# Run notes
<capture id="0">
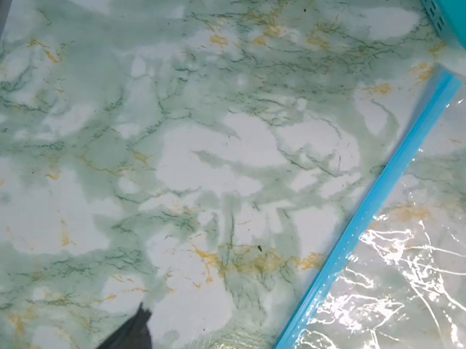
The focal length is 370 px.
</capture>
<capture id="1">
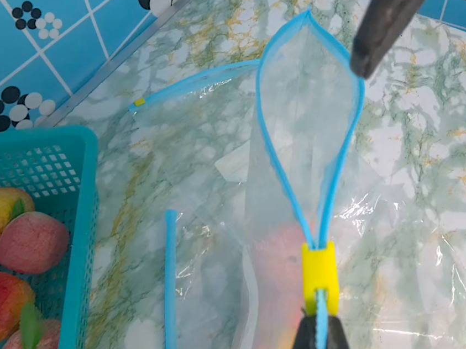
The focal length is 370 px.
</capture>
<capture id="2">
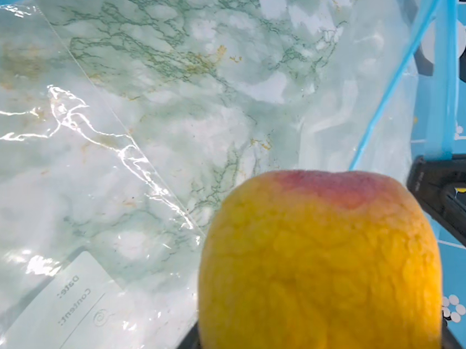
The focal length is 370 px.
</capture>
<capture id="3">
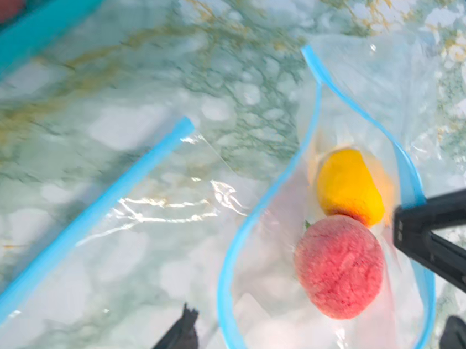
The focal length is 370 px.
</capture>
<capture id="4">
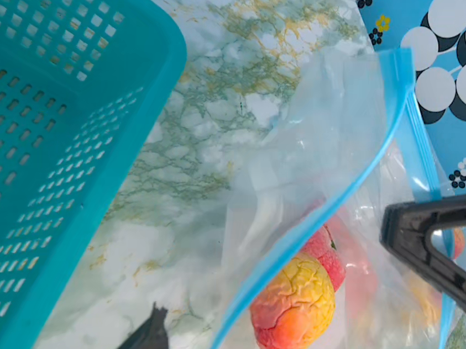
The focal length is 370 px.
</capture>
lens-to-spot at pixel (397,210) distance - 5.1 in
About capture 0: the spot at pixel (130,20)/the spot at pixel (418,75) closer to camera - the spot at pixel (418,75)
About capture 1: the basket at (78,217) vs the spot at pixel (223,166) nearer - the basket at (78,217)
